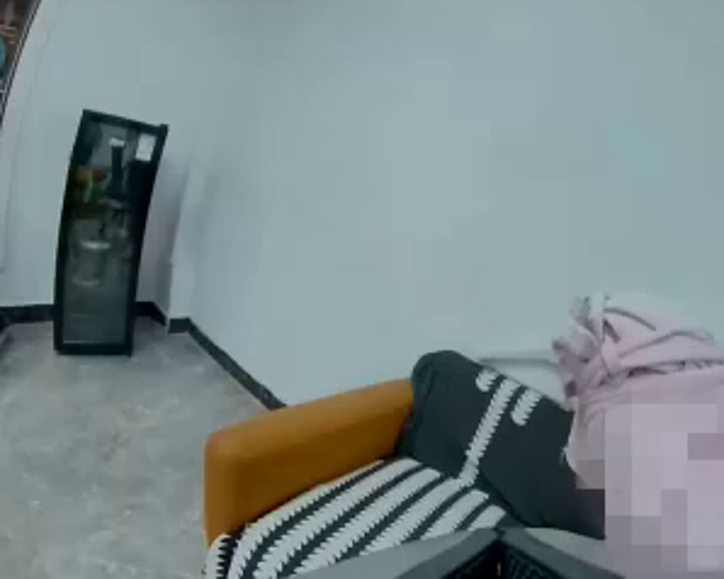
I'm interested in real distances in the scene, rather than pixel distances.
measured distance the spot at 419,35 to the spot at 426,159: 20.9 inches.
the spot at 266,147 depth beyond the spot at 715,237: 48.1 inches.
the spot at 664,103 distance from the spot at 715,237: 15.5 inches.
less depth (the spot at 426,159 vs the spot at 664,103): The spot at 664,103.
